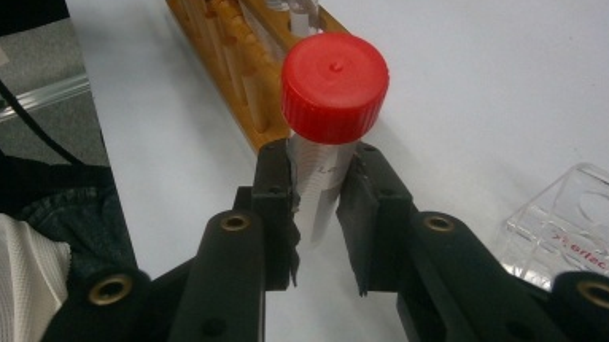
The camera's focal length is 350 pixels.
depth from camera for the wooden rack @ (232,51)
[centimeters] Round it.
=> About 22 centimeters
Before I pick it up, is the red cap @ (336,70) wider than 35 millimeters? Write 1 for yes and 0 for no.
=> 0
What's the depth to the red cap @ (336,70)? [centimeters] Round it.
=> About 5 centimeters
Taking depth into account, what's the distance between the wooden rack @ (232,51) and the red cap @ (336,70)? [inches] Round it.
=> About 7 inches
